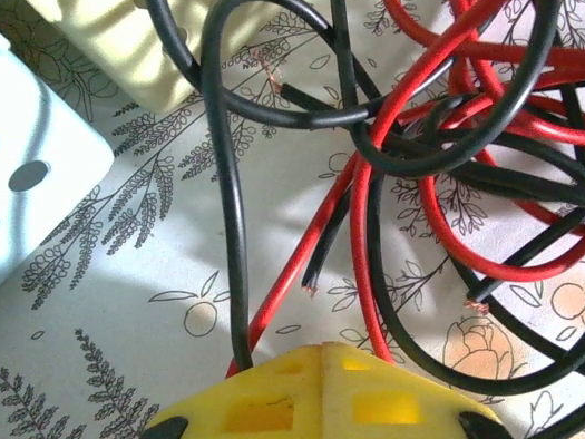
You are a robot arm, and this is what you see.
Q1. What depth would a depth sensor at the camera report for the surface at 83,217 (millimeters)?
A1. 116

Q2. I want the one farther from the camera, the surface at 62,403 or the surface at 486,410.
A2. surface at 62,403

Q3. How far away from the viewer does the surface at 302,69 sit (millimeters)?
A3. 121

